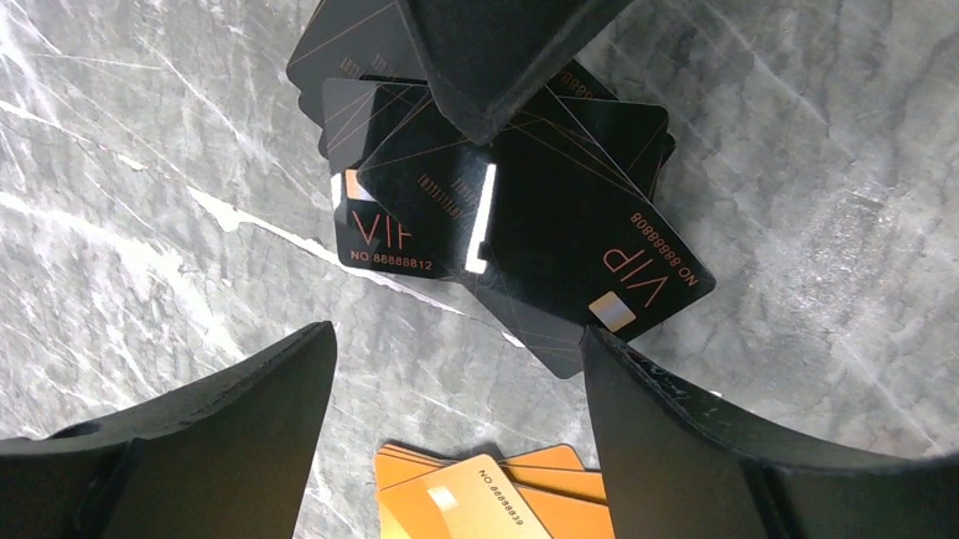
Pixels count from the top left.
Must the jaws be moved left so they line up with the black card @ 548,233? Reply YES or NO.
NO
